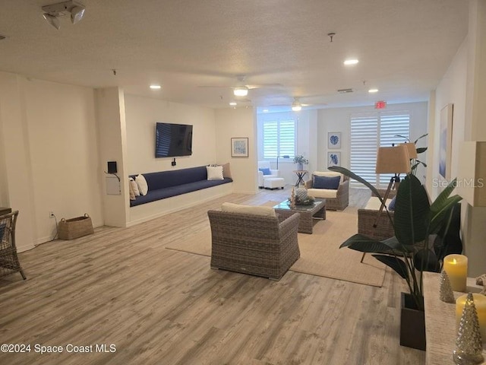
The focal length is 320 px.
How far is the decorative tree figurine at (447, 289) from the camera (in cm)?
171.2
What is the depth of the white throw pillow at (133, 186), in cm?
648.2
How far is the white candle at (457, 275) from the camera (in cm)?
182.2
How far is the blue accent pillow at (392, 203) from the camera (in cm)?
477.9
